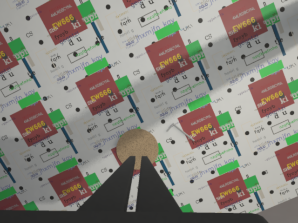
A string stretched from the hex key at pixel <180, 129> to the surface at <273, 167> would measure 21.7 cm.
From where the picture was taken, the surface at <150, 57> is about 33.4 cm away.
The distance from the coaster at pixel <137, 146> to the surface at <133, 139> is 1.6 cm.
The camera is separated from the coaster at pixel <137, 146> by 35.5 cm.
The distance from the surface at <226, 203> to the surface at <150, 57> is 35.3 cm.
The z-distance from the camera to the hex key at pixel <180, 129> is 35.1 cm.
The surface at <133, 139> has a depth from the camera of 35.3 cm.
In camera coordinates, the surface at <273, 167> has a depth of 36.5 cm.
